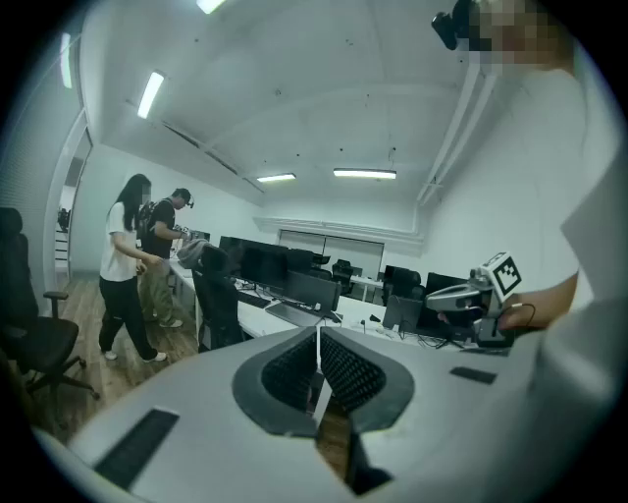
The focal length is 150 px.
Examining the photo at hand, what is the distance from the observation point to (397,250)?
3535mm

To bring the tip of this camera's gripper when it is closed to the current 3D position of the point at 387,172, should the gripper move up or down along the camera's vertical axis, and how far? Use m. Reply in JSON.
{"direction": "up", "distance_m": 1.462}

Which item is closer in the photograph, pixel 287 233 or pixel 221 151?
pixel 221 151

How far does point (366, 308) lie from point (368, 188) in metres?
3.210

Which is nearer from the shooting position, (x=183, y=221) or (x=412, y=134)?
(x=412, y=134)

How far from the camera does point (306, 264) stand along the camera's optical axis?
1.458m

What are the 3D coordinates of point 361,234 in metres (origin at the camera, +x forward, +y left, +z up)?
(3.685, -1.173, 0.456)

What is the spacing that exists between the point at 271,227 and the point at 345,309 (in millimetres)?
4525

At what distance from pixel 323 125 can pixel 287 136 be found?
33.68 inches

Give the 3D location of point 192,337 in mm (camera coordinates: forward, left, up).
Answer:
(1315, 1468, -1021)

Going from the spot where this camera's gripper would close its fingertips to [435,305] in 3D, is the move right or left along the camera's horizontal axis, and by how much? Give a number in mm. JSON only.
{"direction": "right", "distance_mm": 229}

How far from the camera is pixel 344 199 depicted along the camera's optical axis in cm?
379.0

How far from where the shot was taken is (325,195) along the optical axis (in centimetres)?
418.7

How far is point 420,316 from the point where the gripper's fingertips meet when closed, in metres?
1.002

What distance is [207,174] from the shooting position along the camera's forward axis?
330.4cm

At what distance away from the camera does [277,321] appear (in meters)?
0.865

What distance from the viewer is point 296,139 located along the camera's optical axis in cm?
266.5

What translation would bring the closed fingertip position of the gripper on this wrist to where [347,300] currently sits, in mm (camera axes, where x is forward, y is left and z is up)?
(1443, -341, -473)

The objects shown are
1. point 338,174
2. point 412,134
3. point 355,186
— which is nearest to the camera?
point 412,134

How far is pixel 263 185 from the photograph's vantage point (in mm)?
5061

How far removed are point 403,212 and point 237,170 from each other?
16.458ft

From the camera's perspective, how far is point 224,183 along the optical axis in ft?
12.583

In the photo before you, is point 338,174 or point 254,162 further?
point 254,162

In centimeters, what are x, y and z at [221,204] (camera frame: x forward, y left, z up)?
(383.1, 279.4, 139.7)

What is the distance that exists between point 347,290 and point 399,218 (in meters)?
2.110

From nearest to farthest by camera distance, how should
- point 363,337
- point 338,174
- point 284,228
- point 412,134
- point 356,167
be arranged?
point 363,337 < point 412,134 < point 338,174 < point 356,167 < point 284,228

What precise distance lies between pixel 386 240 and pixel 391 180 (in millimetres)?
1478
